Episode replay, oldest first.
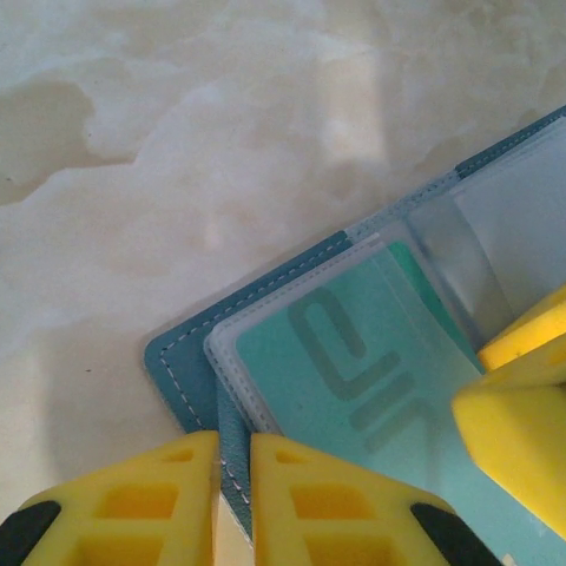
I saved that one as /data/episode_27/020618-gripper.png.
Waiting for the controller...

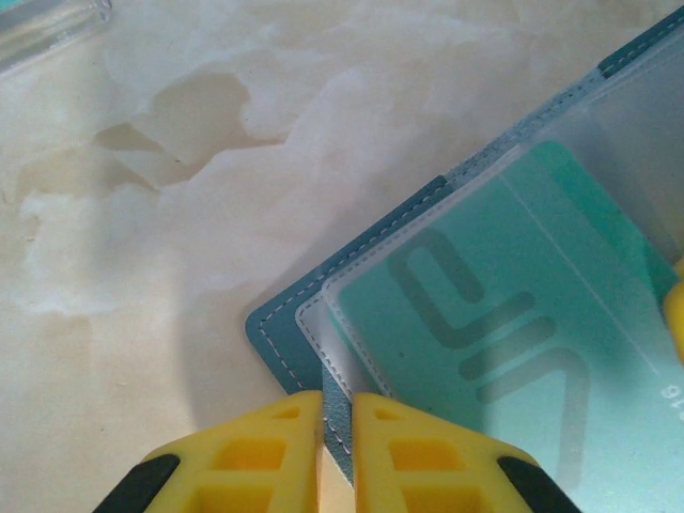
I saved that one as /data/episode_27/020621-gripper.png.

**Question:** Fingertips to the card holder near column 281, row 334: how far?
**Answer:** about 2.2 cm

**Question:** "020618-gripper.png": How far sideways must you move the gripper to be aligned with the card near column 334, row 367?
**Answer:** 2.1 cm to the right

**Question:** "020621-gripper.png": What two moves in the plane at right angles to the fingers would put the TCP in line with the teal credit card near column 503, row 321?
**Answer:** 4.6 cm to the right, 0.6 cm up

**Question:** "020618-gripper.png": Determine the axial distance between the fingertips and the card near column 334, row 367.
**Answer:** about 1.3 cm

